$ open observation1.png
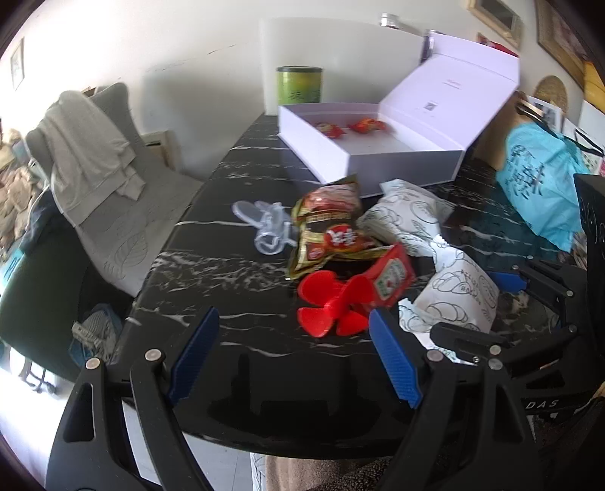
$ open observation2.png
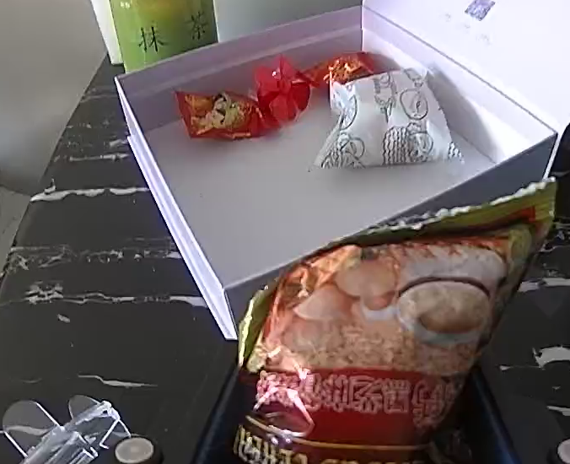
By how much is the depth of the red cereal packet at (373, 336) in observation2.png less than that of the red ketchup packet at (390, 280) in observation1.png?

8.0 centimeters.

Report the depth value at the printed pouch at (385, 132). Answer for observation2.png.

About 32.6 centimeters.

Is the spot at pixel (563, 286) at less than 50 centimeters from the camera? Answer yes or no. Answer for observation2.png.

Yes.

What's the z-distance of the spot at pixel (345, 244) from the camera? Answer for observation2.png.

About 9.8 centimeters.

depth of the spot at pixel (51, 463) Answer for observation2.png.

About 20.5 centimeters.

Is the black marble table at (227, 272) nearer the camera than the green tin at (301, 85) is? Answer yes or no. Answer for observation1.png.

Yes.

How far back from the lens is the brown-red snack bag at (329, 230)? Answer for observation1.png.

About 16.8 centimeters.

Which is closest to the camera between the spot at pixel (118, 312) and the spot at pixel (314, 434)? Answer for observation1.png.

The spot at pixel (314, 434).

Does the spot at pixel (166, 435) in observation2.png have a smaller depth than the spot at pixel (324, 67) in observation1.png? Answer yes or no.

Yes.

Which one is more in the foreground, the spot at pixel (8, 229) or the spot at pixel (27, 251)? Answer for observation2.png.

The spot at pixel (27, 251).

